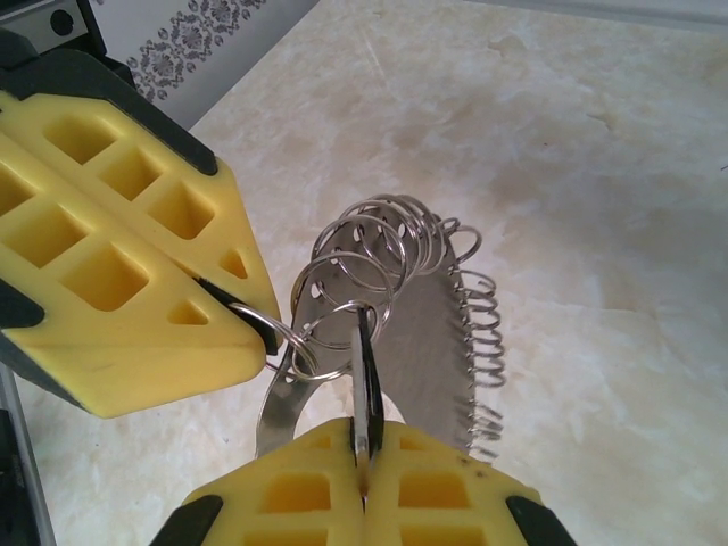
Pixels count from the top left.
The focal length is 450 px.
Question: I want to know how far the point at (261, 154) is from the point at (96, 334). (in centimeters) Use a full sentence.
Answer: The actual distance between the point at (261, 154) and the point at (96, 334) is close to 51.7 centimetres.

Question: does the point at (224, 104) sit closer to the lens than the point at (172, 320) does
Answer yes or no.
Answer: no

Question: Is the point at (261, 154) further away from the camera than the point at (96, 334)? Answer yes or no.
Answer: yes

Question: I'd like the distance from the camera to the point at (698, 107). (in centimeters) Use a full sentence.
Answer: The distance between the lens and the point at (698, 107) is 34.7 centimetres.

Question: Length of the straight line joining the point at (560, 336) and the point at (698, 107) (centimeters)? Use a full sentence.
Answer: Measured in 3D, the distance from the point at (560, 336) to the point at (698, 107) is 22.0 centimetres.

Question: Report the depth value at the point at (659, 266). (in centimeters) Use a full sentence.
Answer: The camera's distance to the point at (659, 266) comes out to 30.2 centimetres.

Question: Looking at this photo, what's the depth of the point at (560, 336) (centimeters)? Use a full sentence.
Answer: The point at (560, 336) is at a depth of 30.6 centimetres.

